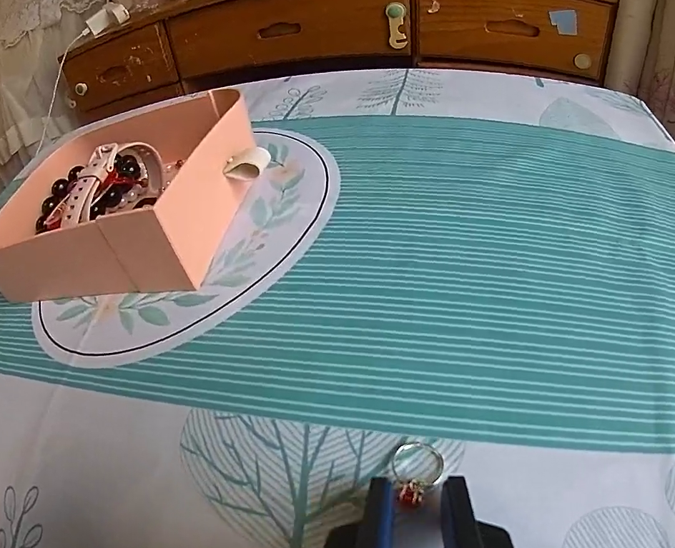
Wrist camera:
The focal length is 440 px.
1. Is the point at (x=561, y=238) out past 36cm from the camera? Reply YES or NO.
NO
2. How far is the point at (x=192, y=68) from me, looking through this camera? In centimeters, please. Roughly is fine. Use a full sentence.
The estimated depth of the point at (x=192, y=68) from the camera is 84cm.
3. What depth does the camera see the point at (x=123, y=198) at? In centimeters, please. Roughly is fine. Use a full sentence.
From the viewpoint of this photo, the point at (x=123, y=198) is 27cm away.
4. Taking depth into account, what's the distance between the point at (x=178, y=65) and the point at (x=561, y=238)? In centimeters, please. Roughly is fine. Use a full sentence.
From the point at (x=178, y=65) to the point at (x=561, y=238) it is 92cm.
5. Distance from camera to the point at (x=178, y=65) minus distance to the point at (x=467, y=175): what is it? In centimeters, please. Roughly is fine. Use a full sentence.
Depth-wise, the point at (x=178, y=65) exceeds the point at (x=467, y=175) by 61cm.
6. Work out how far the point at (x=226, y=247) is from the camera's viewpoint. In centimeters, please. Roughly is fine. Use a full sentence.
The camera is separated from the point at (x=226, y=247) by 22cm.
